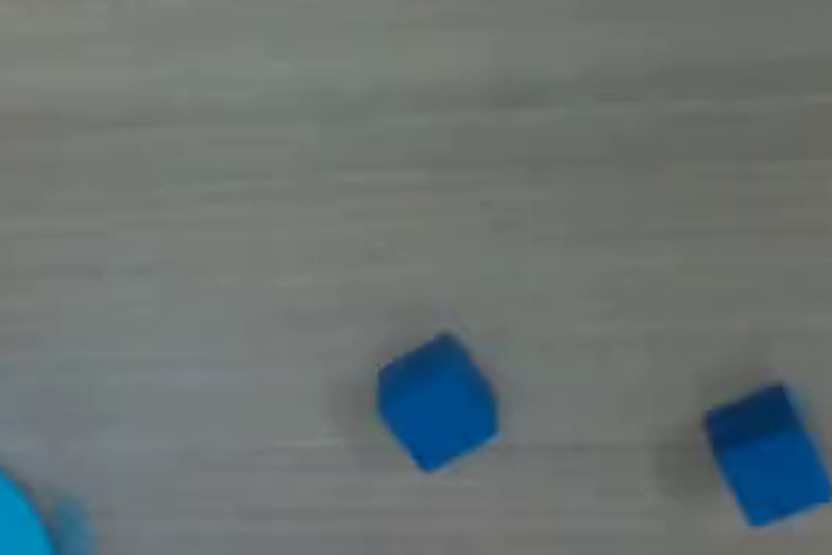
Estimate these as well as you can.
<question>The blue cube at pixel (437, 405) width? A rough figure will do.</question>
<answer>3 centimeters</answer>
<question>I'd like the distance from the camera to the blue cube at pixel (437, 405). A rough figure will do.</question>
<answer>50 centimeters</answer>
